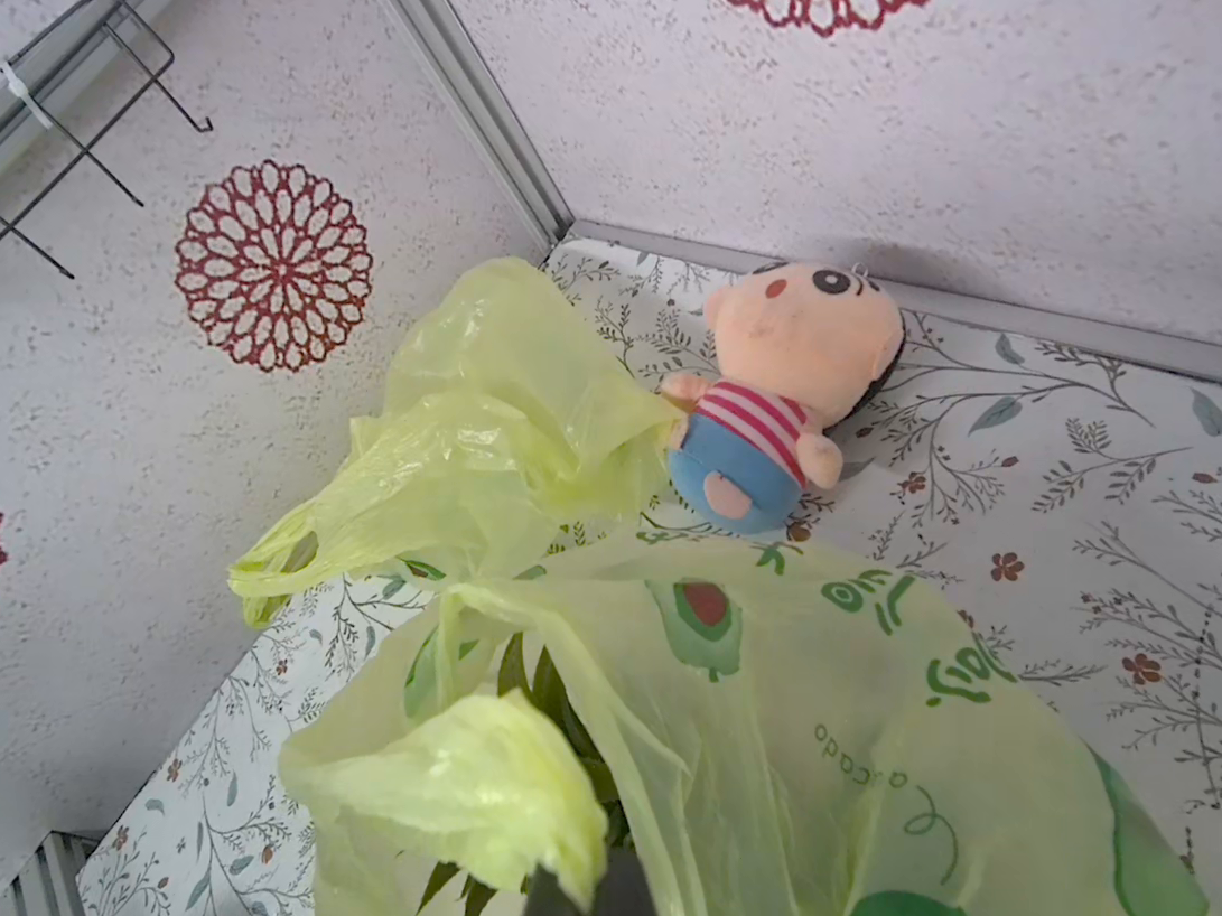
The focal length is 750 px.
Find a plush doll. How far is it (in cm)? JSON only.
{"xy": [804, 325], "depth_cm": 44.3}
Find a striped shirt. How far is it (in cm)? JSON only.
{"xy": [767, 418], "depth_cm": 44.8}
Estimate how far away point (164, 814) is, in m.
0.632
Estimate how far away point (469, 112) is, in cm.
72.8
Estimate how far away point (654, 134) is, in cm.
62.1
